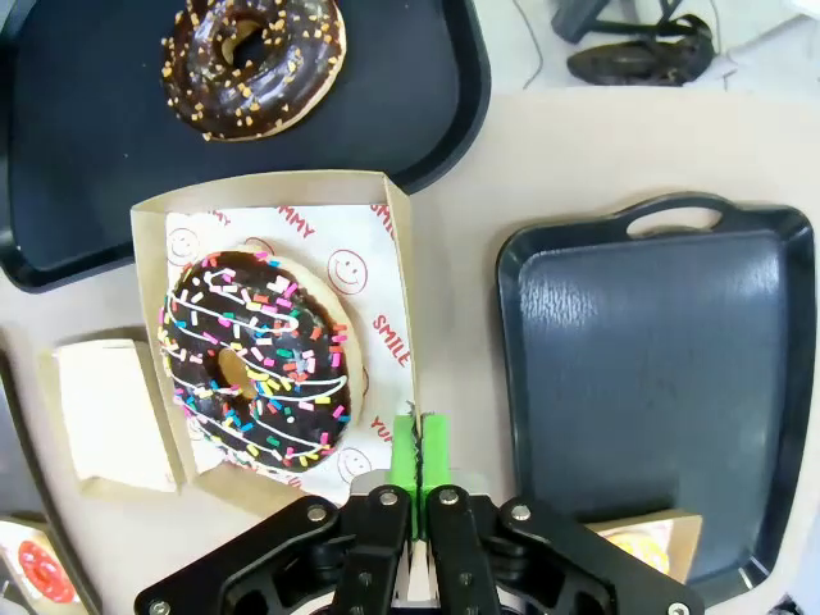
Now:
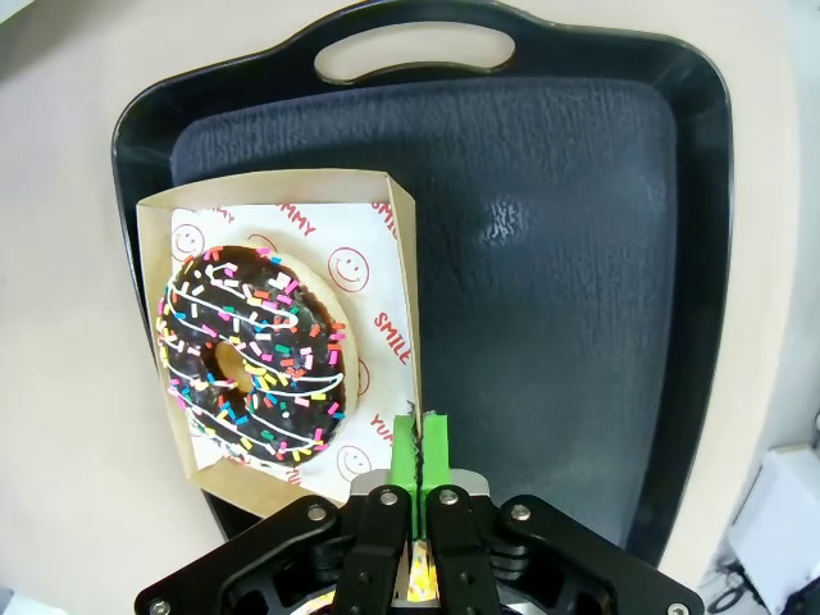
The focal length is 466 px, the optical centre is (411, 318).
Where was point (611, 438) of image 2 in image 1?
[756, 446]
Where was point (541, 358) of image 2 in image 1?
[725, 398]
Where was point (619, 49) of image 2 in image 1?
[765, 216]
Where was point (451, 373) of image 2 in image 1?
[680, 413]
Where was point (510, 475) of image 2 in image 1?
[704, 479]
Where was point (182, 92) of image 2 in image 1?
[546, 235]
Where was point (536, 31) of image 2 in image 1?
[733, 211]
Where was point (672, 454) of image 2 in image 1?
[790, 450]
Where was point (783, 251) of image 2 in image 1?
out of view
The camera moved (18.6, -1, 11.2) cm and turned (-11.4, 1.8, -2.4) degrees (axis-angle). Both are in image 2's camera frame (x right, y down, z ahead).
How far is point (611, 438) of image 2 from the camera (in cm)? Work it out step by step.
Match in image 1: (756, 446)
Lens distortion: too large to triangulate
Depth by eye ≈ 25.0 cm
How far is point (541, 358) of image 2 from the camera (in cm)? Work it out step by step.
Match in image 1: (725, 398)
Lens distortion: too large to triangulate
Depth by eye ≈ 23.1 cm
